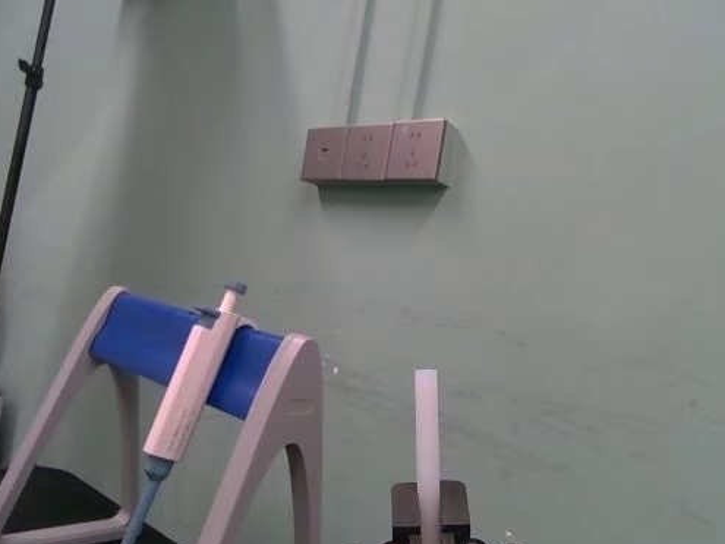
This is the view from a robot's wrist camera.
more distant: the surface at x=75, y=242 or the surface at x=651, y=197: The surface at x=75, y=242
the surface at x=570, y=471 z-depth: 65 cm
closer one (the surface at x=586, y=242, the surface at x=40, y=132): The surface at x=586, y=242
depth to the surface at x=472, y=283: 76 cm
